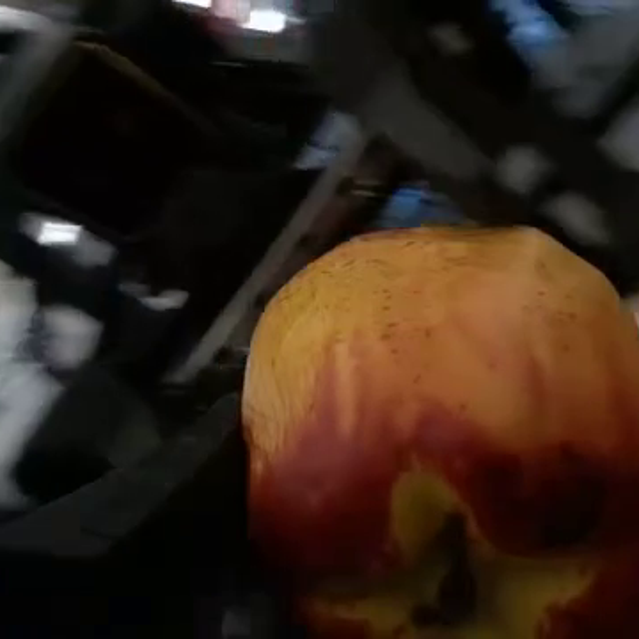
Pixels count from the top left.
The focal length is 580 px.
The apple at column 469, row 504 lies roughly 0.039 meters from the fingertips.
